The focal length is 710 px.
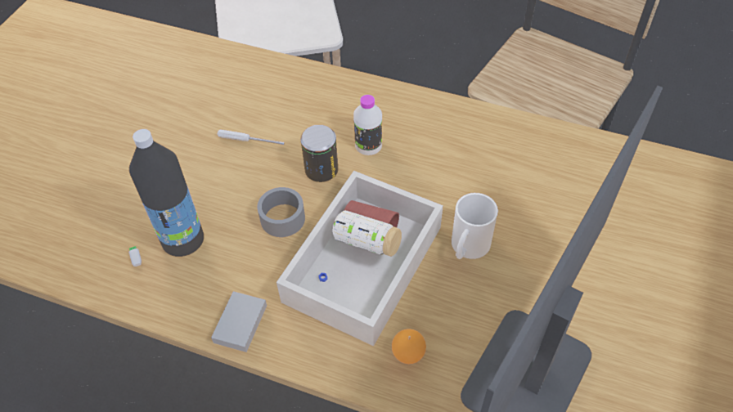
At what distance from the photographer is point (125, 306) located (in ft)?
4.509

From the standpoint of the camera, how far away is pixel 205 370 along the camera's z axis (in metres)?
2.295

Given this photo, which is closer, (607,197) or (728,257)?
(607,197)

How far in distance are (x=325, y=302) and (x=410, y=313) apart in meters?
0.174

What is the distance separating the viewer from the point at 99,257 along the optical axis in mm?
1445

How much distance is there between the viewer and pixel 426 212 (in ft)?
4.716

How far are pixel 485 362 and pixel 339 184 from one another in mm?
503

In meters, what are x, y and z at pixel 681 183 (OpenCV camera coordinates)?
(0.675, -0.048, 1.530)

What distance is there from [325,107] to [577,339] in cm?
78.1

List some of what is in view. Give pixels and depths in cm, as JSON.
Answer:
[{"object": "monitor", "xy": [572, 347], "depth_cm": 129.4}, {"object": "box", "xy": [239, 321], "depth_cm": 132.4}, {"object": "mug", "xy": [470, 235], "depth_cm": 136.2}]

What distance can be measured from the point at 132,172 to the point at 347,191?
0.418 metres

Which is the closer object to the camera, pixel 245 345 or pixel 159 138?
pixel 245 345

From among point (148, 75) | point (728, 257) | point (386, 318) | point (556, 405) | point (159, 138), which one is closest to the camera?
point (556, 405)

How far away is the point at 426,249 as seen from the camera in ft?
4.684

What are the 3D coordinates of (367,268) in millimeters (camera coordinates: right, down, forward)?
(2, 124, 1413)

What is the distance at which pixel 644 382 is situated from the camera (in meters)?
1.261

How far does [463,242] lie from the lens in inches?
52.91

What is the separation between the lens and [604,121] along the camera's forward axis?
264.4cm
